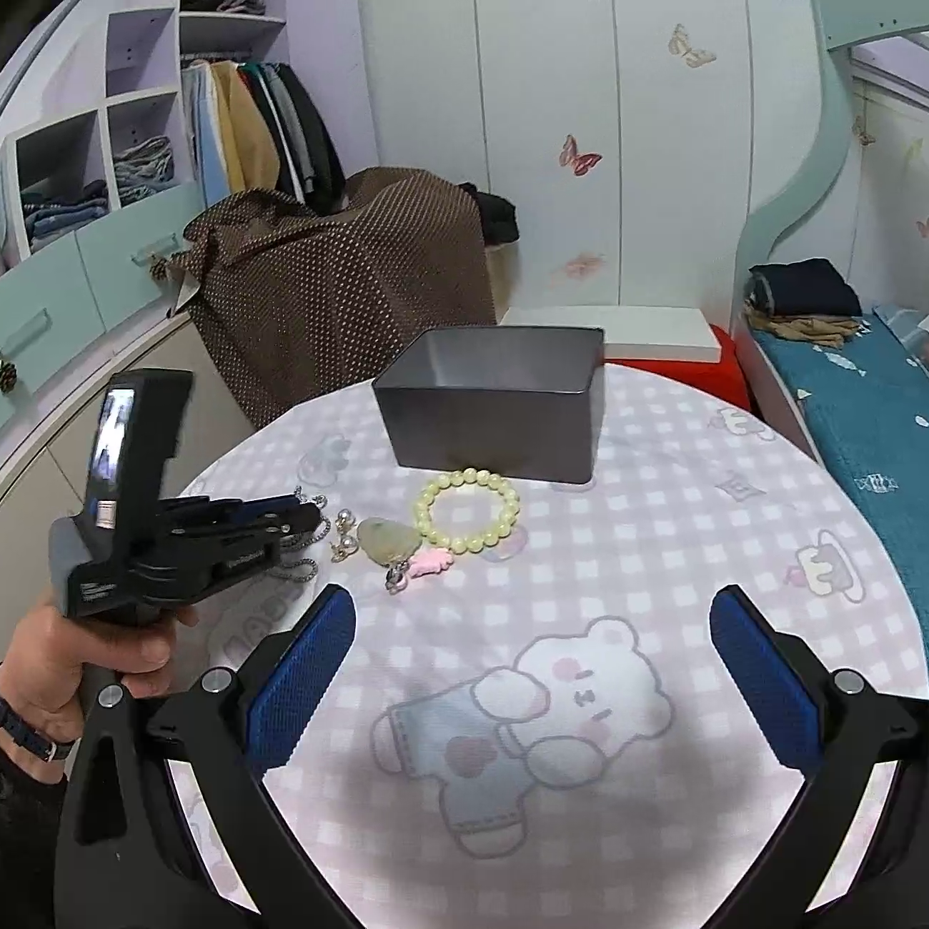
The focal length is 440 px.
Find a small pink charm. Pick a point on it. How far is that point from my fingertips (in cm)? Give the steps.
Where the fingertips would meet: pixel (535, 586), depth ~ 12.9 cm
Small pink charm: pixel (430, 559), depth ~ 24.1 cm
Ahead = object depth - fingertip depth = 24.1 - 12.9 = 11.2 cm
Right of the fingertips ~ -5.8 cm
Down from the fingertips ~ 1.7 cm
Total distance = sqrt(ahead**2 + right**2 + down**2) = sqrt(11.2**2 + (-5.8)**2 + 1.7**2) = 12.7 cm
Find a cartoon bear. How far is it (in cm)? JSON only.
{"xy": [549, 720], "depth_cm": 17.1}
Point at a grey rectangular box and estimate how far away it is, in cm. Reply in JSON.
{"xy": [509, 401], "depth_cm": 25.5}
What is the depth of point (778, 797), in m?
0.124
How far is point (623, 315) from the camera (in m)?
1.289
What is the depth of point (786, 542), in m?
0.229
